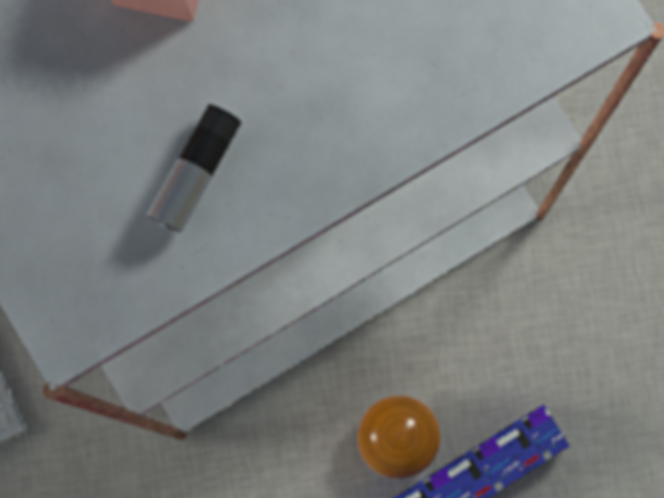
**Question:** How far off is the surface at (70,340) from the box @ (461,484) in cm?
**Answer:** 54.9 cm

**Question:** Is the box @ (461,484) farther from the camera than the battery @ (193,167)?
**Answer:** Yes

**Question:** Distance of the surface at (153,238) from the lens in cm?
**Answer:** 74.8 cm

**Question:** What is the true 3D distance from the surface at (153,238) to the battery @ (193,167) in cm?
**Answer:** 4.7 cm

**Question:** Does the surface at (214,326) fall at a range of less than 200 cm from the camera?
**Answer:** Yes

**Question:** For the surface at (524,438) and the surface at (474,155), which is farther from the camera?
**Answer:** The surface at (524,438)

**Question:** Looking at this photo, what's the depth of the surface at (407,450) in cm?
**Answer:** 117.5 cm

